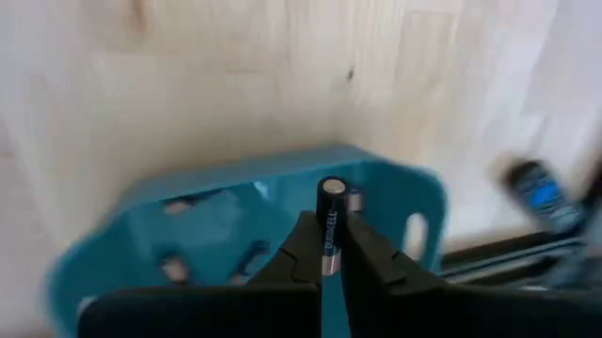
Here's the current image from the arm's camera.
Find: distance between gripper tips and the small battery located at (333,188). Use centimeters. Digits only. 2.0
